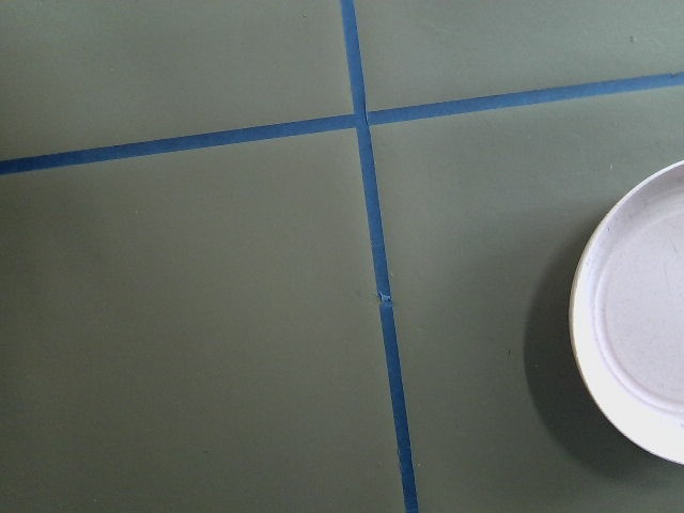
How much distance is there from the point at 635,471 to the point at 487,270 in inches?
7.81

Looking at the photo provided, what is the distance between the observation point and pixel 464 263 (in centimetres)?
37.3

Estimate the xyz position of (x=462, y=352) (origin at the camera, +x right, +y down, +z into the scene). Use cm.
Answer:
(9.1, 7.0, 37.7)

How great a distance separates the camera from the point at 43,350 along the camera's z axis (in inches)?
14.60

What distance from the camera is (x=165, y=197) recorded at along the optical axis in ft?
1.200

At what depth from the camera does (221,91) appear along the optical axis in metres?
0.362

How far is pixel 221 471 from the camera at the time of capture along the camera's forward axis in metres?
0.379

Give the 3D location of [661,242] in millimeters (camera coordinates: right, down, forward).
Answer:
(237, -13, 369)

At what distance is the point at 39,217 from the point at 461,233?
1.024ft

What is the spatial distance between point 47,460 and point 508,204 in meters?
0.398

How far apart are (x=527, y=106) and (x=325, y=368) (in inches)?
9.68

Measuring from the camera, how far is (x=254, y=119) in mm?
364

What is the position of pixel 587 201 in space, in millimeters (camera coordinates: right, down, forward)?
(184, -44, 373)

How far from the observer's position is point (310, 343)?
374mm

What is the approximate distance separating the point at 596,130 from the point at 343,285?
0.221 metres

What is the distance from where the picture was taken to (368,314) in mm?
374

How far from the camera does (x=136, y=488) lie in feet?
1.240

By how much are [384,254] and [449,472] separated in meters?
0.176
